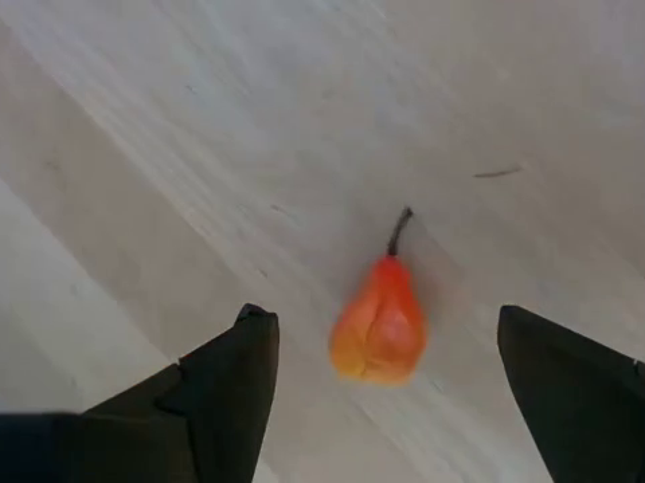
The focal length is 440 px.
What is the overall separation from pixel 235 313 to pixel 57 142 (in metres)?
0.09

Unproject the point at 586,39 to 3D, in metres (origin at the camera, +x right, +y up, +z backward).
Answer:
(0.067, 0.051, -0.106)

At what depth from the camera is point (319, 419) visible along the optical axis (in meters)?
0.15

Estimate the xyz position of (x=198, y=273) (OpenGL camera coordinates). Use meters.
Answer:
(-0.044, -0.011, -0.156)

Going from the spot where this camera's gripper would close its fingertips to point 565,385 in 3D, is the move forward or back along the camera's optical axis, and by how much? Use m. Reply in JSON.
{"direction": "back", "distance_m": 0.033}

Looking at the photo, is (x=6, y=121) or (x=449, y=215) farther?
(x=6, y=121)

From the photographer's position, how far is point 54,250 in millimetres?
176

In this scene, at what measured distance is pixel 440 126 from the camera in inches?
4.78

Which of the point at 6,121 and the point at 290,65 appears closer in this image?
the point at 290,65

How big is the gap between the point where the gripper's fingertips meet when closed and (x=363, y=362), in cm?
1.5

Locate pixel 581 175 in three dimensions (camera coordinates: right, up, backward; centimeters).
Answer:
(6.9, 1.8, -11.2)

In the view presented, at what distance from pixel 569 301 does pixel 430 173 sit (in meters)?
0.05

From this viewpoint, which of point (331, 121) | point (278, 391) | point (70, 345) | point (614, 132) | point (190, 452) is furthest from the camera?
point (70, 345)

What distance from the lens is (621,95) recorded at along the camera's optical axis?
0.348 feet

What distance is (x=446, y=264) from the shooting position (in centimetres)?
12.7

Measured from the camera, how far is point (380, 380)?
0.12m

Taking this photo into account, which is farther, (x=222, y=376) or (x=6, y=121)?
(x=6, y=121)

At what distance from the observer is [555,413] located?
0.259ft

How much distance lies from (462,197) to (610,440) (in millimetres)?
73

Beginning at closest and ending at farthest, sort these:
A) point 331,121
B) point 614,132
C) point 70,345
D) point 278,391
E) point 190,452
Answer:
point 190,452, point 614,132, point 331,121, point 278,391, point 70,345

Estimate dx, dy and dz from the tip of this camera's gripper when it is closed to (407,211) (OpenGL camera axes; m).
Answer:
(0.009, 0.029, -0.020)

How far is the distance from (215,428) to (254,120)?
0.10m

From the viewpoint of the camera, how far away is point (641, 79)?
4.10 inches

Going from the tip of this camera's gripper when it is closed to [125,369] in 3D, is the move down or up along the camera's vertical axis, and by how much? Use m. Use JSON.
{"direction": "down", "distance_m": 0.031}

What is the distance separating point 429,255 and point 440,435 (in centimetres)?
5.9

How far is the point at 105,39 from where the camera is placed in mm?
152

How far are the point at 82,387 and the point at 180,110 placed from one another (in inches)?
4.81
